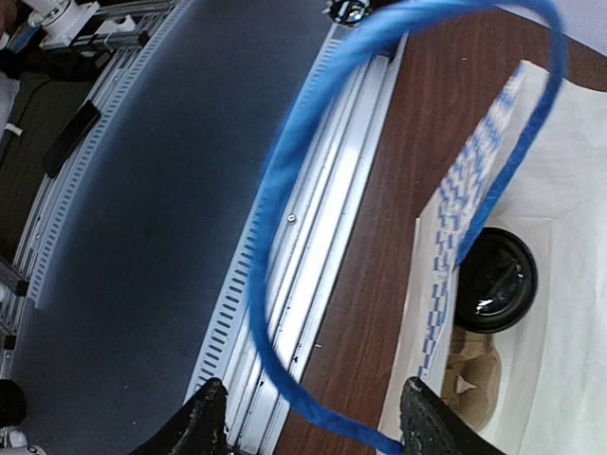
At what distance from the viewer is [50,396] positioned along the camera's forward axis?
1.193 ft

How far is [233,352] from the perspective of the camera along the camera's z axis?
14.24 inches

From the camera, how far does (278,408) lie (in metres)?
0.34

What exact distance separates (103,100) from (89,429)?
0.58m

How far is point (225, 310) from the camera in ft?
1.24

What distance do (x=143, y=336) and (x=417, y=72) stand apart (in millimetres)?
552

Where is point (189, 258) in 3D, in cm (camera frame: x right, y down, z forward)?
(-15.5, 4.3, 39.9)

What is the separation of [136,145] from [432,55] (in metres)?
0.50

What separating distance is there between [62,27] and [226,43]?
0.51 metres

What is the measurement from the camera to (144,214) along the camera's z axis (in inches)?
16.70

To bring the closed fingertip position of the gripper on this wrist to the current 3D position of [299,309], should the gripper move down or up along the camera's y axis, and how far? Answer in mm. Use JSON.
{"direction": "down", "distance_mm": 44}

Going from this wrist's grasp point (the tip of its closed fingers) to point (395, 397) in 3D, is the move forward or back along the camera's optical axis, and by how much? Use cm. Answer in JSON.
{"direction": "forward", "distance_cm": 20.7}

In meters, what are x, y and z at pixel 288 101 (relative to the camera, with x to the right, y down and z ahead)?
(-0.028, -0.180, 0.446)

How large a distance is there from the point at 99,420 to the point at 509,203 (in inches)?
23.99

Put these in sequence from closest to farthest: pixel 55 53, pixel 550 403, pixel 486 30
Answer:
pixel 550 403, pixel 486 30, pixel 55 53

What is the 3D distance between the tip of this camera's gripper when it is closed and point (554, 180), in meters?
0.26

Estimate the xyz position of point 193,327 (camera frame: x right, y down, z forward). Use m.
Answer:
(-0.144, 0.128, 0.374)

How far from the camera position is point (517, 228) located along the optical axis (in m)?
0.33

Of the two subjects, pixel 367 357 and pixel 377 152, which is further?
pixel 377 152

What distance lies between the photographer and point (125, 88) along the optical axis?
50.5 centimetres

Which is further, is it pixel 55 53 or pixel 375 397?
pixel 55 53

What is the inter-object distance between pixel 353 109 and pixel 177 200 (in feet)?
0.91

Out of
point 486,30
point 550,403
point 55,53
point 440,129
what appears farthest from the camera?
point 55,53

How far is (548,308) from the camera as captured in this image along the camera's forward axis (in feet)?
0.91

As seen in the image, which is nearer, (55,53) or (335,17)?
(335,17)

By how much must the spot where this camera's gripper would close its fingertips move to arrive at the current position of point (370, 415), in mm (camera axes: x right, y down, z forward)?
(71, 167, 233)

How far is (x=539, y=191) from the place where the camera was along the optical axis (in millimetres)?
245
